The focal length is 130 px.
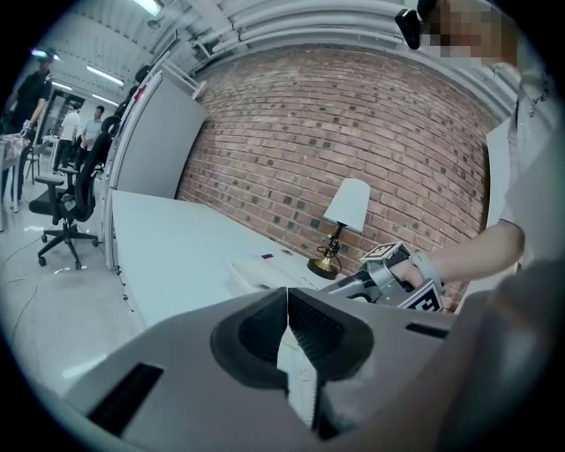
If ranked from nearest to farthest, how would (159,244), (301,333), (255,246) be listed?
(301,333) → (159,244) → (255,246)

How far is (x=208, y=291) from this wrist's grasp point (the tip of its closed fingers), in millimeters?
200

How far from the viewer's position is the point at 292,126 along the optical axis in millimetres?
683

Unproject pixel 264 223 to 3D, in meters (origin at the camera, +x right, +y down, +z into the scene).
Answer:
(-0.105, 0.004, 0.727)

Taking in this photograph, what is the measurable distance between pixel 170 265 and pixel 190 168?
3.648 feet

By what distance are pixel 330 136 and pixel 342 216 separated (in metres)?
0.48

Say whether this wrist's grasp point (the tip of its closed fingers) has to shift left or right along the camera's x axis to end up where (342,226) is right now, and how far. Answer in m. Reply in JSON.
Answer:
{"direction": "right", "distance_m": 0.222}

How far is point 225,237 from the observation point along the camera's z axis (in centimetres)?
49.2

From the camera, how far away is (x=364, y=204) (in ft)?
1.41

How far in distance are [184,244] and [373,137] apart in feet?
3.01

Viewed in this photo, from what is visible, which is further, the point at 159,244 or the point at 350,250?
the point at 350,250

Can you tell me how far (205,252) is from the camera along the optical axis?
336 millimetres

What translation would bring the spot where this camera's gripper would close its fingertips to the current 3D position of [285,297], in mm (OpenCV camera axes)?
(-6, 7, -10)

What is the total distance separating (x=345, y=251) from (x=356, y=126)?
2.134ft

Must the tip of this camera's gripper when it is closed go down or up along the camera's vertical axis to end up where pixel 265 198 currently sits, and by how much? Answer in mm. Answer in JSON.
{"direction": "up", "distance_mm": 192}

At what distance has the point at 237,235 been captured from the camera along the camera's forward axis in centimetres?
56.9

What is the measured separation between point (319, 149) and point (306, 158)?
0.264ft

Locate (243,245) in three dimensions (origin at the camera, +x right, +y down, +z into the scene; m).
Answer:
(-0.152, 0.086, 0.487)

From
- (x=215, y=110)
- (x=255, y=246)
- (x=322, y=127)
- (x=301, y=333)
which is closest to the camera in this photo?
(x=301, y=333)

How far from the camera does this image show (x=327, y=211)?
1.583 ft

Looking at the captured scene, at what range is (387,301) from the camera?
13.5 cm

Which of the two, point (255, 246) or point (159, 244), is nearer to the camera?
point (159, 244)

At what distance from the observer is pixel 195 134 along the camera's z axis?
0.87 m

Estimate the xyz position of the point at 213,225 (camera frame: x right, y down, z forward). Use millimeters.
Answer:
(-318, 12, 564)

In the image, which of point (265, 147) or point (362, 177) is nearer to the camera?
point (362, 177)

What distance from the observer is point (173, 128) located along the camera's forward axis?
0.70m

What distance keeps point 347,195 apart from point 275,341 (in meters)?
0.46
